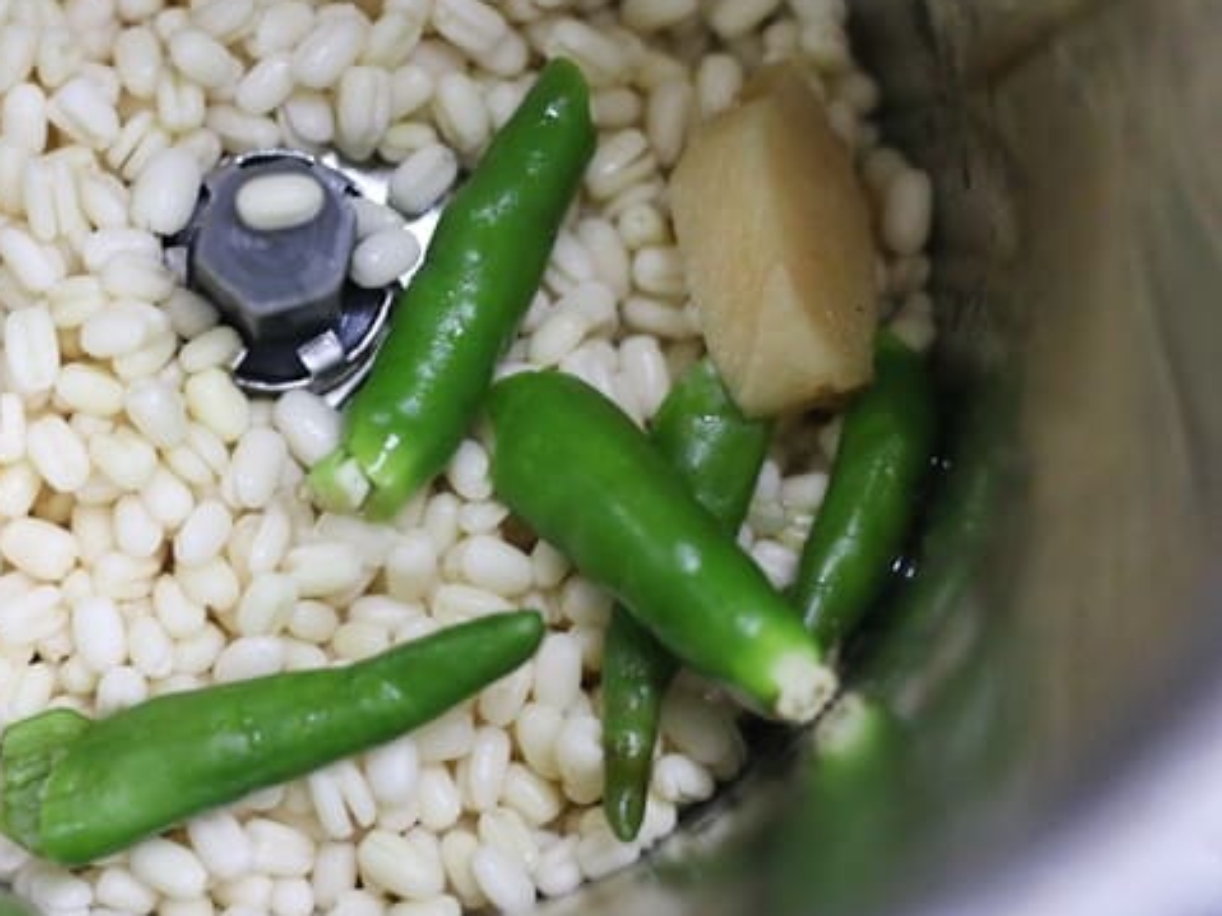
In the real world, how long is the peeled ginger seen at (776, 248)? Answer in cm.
It measures roughly 2.7 cm.
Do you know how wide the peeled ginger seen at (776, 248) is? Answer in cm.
Probably around 1.5 cm.
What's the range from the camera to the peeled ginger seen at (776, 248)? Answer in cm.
I'd estimate 25.2 cm.
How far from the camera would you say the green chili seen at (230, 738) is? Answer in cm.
About 23.6 cm.
